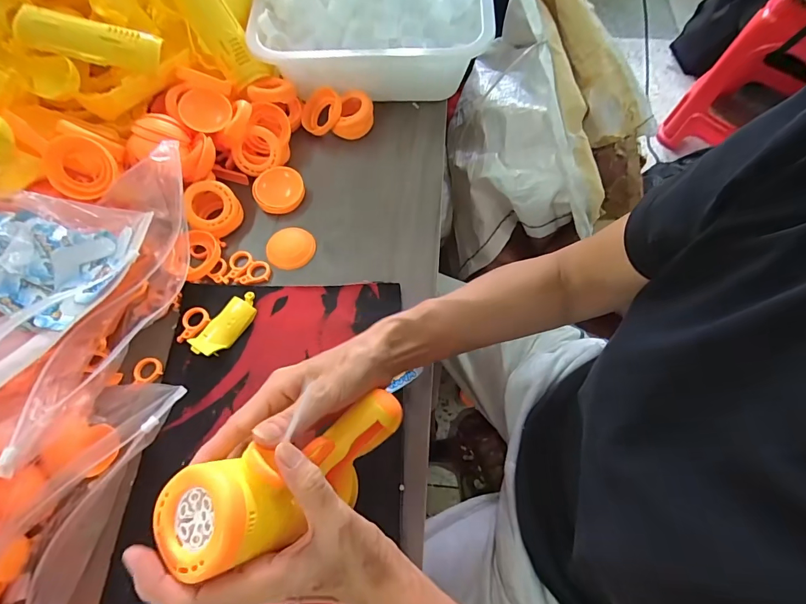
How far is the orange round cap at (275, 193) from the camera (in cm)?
47.8
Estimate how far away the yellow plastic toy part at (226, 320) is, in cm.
40.4
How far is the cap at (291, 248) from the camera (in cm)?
45.5
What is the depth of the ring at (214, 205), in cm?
46.3
